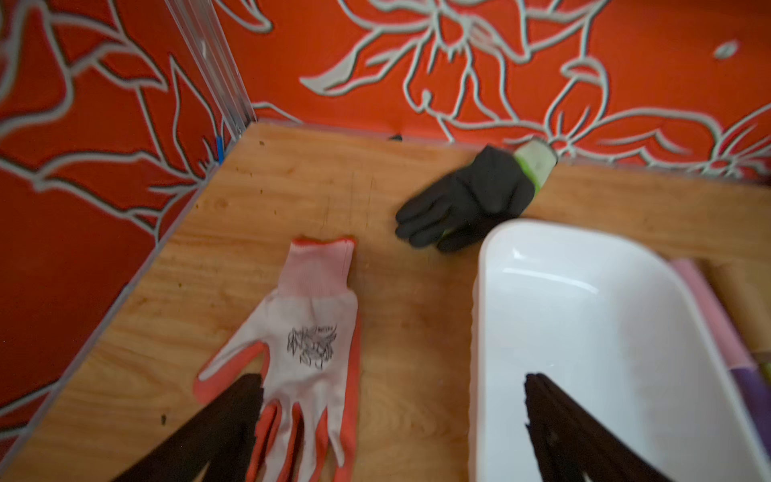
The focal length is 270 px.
Question: Would you say the orange-and-white glove seen at [308, 333] is less than 40 centimetres from the gripper's fingertips? (Y/N)
Answer: Y

